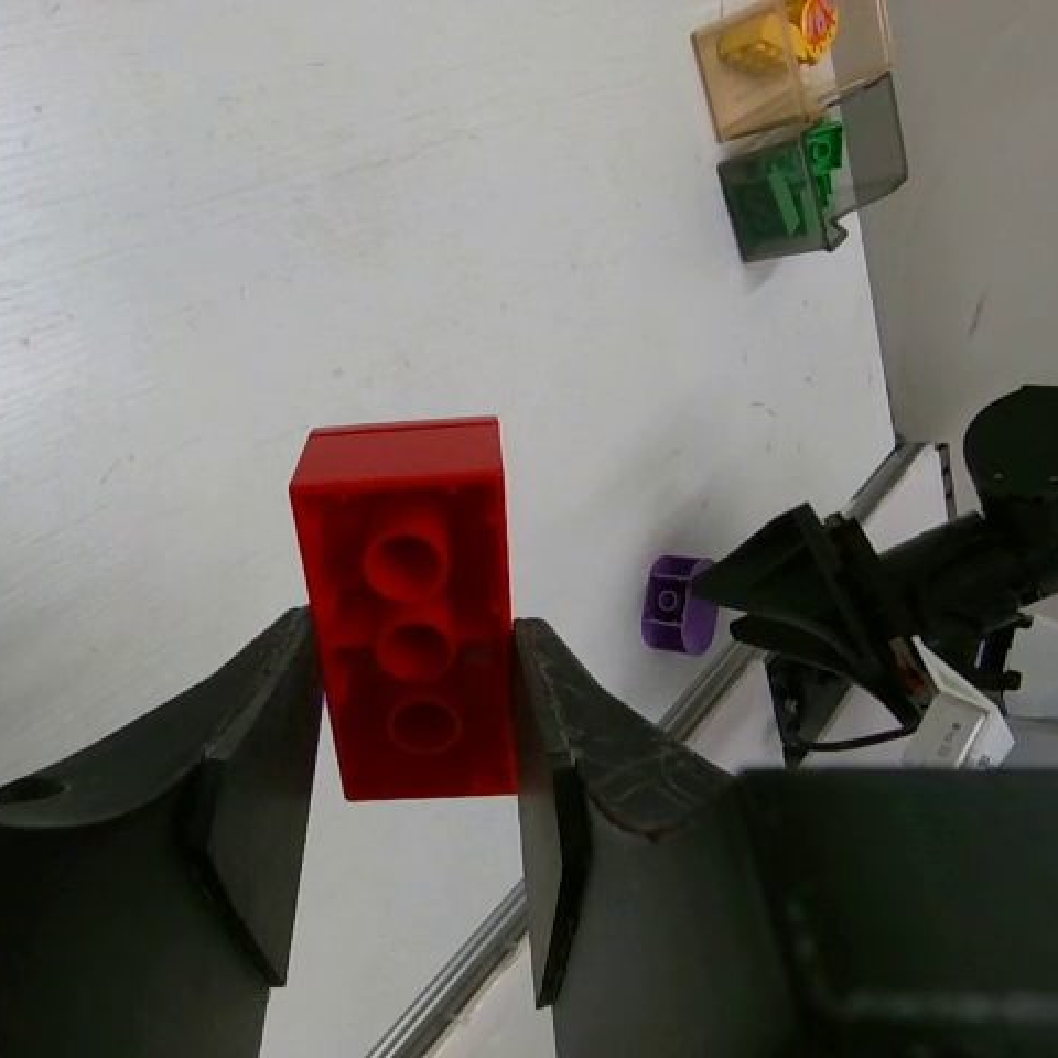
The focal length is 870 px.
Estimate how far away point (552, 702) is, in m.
0.102
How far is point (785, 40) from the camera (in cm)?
54.3
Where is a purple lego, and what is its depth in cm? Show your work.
Location: (677, 622)
Edges: (676, 650), (685, 558)
Size in pixels = √((685 - 676)² + (650 - 558)²) = 92 px
True size ≈ 6.0 cm
Depth = focal length × true size / size in pixels = 870 × 6.0 / 92 = 56.7 cm
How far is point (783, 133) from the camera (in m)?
0.573
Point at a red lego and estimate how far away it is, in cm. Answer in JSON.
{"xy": [400, 505], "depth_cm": 13.0}
